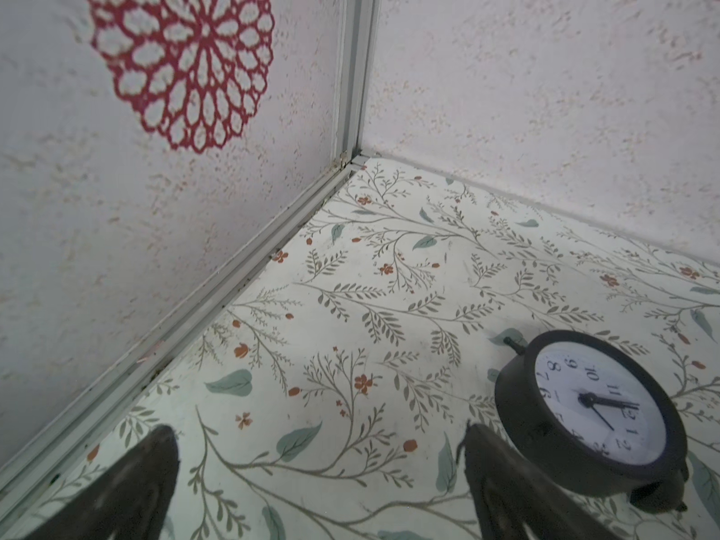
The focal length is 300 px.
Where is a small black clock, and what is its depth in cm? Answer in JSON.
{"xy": [590, 417], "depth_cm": 18.0}
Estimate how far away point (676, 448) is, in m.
0.165
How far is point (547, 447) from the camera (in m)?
0.178
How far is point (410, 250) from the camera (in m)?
0.317
